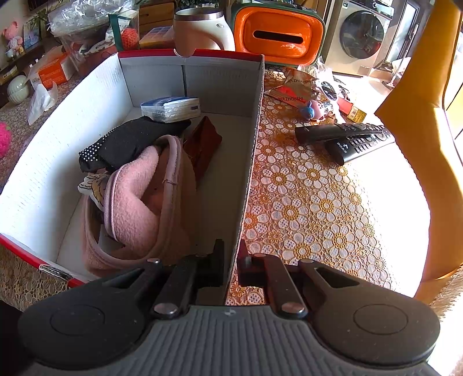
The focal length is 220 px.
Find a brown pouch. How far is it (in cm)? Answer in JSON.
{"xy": [202, 145], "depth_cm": 24.8}
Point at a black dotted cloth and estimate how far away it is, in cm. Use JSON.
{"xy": [127, 145], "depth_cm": 17.7}
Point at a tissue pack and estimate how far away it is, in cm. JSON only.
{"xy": [171, 108], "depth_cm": 22.8}
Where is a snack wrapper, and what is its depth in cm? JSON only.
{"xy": [292, 90], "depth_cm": 32.8}
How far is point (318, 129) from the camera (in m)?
0.28
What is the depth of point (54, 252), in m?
0.18
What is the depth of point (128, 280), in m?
0.07
